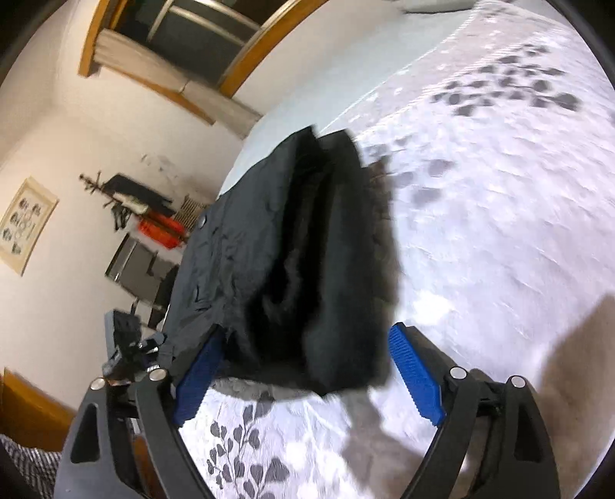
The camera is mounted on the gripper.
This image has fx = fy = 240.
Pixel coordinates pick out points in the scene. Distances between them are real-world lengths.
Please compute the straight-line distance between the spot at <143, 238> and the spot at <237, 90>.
~164.4 cm
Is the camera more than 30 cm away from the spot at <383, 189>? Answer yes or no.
no
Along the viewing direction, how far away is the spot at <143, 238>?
~191.0 cm
